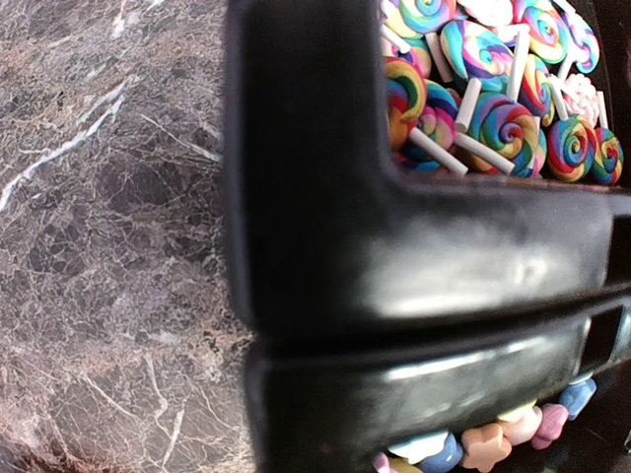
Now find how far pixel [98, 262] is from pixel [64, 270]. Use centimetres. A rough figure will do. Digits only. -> 2
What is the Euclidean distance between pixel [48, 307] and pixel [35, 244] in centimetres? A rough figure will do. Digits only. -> 3
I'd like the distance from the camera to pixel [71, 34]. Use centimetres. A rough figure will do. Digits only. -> 14
